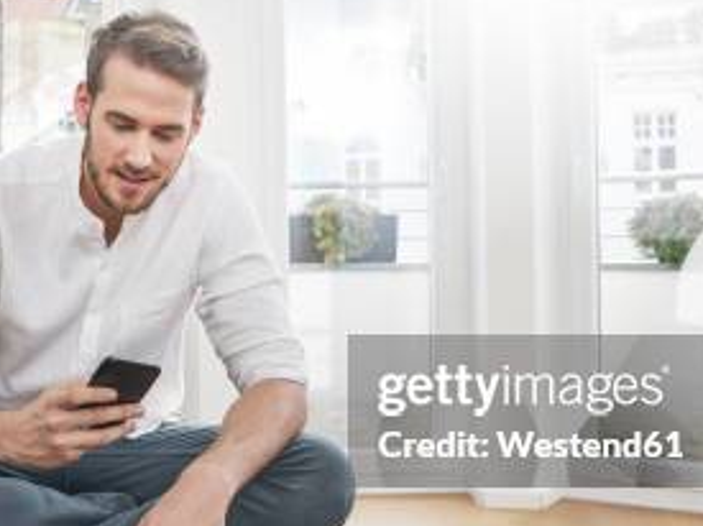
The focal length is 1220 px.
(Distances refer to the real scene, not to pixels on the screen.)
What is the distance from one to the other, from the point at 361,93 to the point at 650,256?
41.2 inches

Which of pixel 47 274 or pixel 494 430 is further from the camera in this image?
pixel 494 430

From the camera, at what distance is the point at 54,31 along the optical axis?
146 inches

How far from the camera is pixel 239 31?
3.89 m

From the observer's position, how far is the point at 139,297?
1.80m

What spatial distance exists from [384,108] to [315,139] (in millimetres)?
250

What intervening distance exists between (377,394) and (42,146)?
241 cm

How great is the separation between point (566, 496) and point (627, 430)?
0.94 ft

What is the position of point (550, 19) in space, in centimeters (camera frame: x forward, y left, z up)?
(399, -63, 78)

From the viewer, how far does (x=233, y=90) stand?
3902 mm

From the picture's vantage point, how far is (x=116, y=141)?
1733 mm

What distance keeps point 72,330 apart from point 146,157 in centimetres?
29

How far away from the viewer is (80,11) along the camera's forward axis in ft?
12.3

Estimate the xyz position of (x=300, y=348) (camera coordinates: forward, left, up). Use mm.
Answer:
(1832, 77, -128)

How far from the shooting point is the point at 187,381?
3898 millimetres

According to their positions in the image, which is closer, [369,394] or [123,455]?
[123,455]

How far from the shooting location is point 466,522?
12.1ft

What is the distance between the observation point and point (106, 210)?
1.82 m

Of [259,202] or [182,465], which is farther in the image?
[259,202]

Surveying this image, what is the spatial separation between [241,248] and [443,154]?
227cm

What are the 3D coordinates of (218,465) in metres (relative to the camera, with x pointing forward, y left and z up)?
(1.59, 0.17, -0.26)
